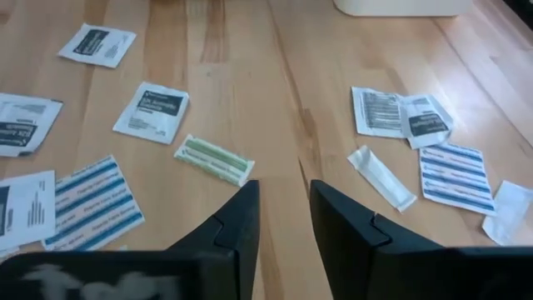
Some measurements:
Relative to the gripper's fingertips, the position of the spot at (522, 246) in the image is lower.
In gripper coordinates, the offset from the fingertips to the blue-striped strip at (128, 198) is 10.9 cm to the left, 4.6 cm down and 7.4 cm forward.
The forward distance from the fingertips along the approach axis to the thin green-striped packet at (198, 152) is 10.8 cm.
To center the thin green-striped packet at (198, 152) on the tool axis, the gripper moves 6.5 cm to the left and 2.4 cm down.
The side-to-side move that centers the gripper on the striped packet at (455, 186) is 14.9 cm to the right.
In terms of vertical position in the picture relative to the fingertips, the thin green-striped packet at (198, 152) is further up.
